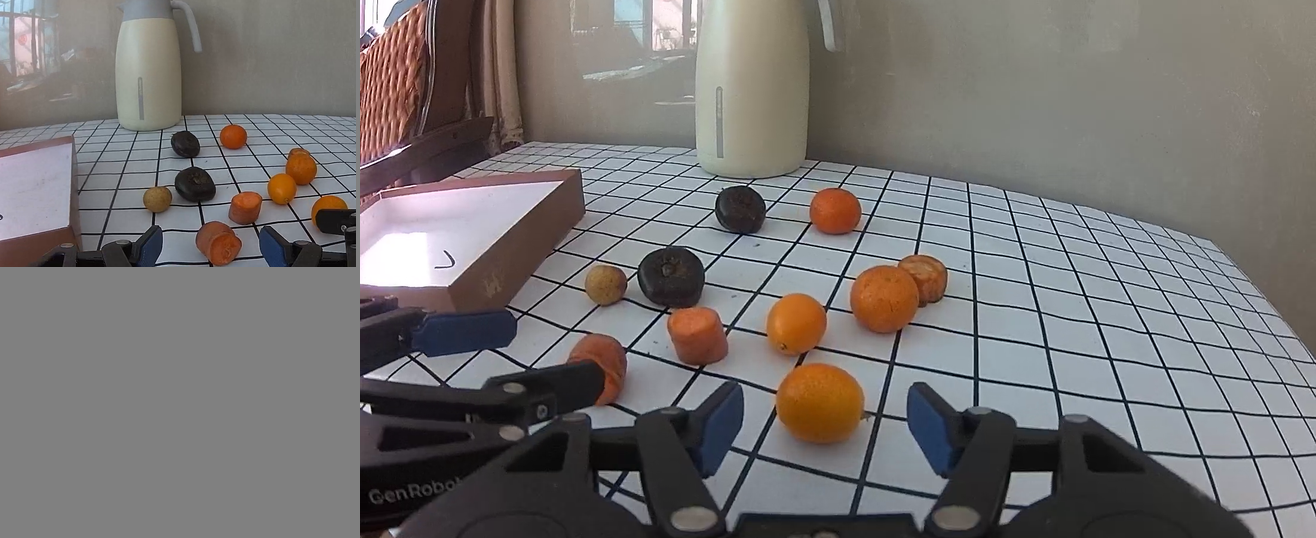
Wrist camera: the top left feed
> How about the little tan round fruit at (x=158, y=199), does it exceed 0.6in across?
yes
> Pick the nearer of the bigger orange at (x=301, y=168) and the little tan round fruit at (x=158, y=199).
little tan round fruit
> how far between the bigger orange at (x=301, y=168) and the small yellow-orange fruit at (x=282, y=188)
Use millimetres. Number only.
50
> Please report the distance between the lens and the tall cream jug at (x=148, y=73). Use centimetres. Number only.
41.5
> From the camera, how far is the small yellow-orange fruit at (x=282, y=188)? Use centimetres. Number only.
25.1
